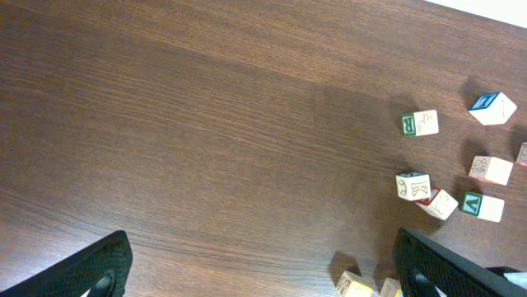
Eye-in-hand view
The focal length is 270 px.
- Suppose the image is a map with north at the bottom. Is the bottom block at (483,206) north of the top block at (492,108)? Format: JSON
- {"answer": "yes"}
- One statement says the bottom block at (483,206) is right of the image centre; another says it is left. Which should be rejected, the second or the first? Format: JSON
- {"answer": "the second"}
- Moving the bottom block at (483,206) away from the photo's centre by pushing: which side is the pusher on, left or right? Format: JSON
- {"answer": "left"}
